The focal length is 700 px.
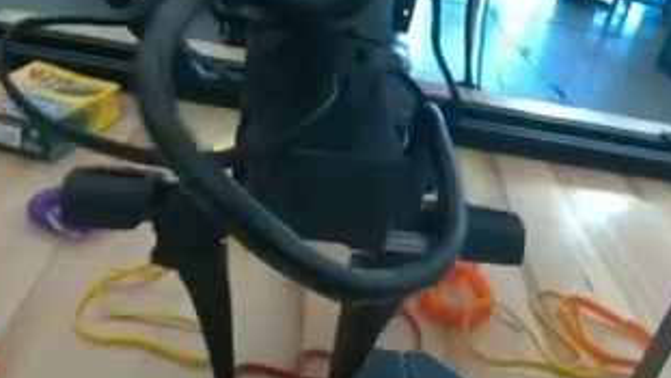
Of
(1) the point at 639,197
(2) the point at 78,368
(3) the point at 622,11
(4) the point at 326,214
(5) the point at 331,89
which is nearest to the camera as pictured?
(4) the point at 326,214

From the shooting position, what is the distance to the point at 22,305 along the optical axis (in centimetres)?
33.5

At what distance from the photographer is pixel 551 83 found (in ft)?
12.974

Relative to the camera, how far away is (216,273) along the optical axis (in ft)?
0.901

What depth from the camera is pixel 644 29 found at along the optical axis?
5190 millimetres

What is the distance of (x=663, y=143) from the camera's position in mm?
689

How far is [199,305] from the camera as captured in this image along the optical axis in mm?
279

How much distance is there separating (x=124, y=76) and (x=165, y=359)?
352 millimetres

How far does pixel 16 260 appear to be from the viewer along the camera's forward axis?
1.203 feet

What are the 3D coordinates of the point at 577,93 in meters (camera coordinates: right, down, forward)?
(1.326, -0.513, 3.874)

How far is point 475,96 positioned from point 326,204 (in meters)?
0.530

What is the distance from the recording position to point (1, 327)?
1.045 feet

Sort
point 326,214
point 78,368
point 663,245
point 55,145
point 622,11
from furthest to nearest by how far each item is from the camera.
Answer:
1. point 622,11
2. point 663,245
3. point 55,145
4. point 78,368
5. point 326,214

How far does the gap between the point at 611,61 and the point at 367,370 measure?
16.400ft

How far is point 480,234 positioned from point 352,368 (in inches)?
3.13

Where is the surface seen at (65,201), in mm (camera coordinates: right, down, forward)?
(-99, 5, 258)

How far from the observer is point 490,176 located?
584mm

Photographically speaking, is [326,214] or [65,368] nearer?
[326,214]

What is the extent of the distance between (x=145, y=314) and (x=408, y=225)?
147mm

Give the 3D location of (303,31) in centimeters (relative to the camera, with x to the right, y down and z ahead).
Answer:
(-1.1, -5.4, 25.1)

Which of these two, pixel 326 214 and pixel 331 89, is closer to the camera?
pixel 326 214

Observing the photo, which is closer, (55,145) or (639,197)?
(55,145)

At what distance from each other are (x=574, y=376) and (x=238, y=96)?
37.5 cm
